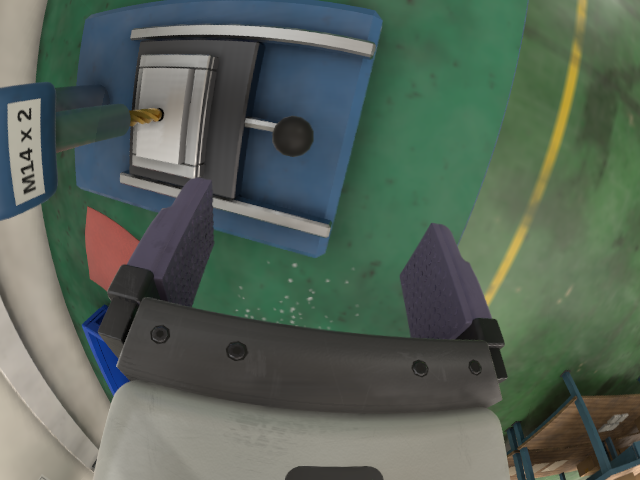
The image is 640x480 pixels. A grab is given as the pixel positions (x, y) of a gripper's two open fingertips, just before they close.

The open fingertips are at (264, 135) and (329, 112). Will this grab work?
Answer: Yes

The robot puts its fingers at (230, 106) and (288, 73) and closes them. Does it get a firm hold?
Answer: No

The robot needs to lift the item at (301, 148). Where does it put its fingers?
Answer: [[269, 133], [331, 135]]

